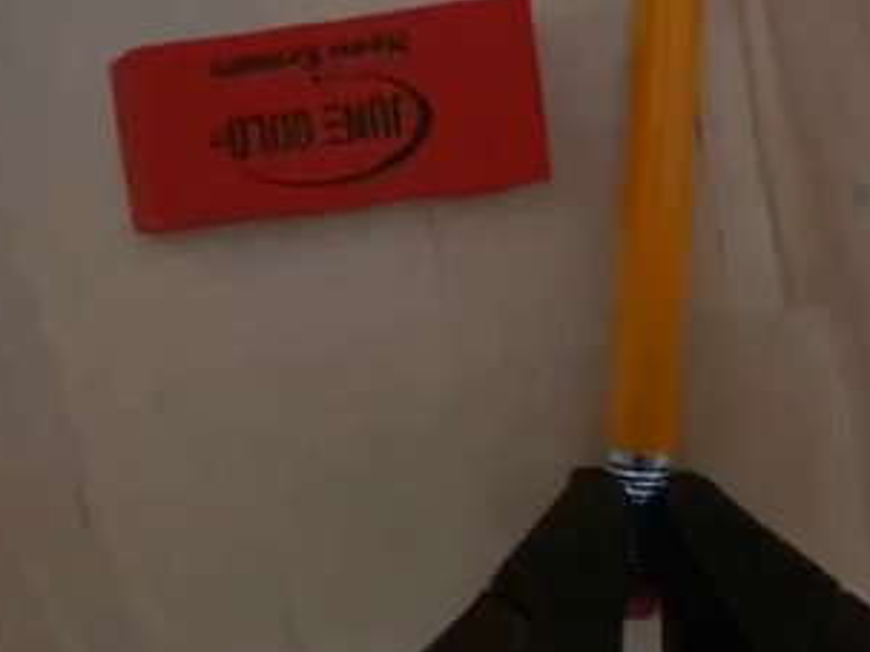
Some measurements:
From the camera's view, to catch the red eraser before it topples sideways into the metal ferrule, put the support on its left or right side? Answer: right
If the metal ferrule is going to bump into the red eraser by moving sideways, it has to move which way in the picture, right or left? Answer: left
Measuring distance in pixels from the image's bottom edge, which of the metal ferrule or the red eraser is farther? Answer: the red eraser
